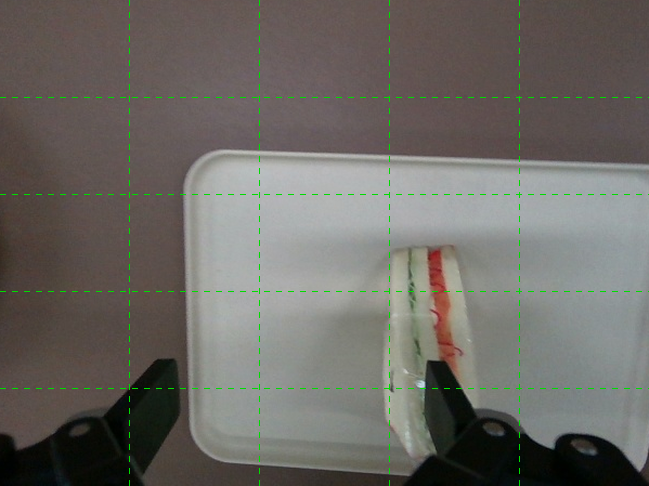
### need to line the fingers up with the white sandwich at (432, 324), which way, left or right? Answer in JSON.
{"result": "right"}

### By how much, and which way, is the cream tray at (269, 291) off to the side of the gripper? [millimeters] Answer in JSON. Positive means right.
{"right_mm": -42}

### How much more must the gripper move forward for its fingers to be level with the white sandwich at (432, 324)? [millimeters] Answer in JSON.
{"result_mm": 103}

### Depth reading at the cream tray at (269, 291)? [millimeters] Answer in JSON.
{"result_mm": 345}

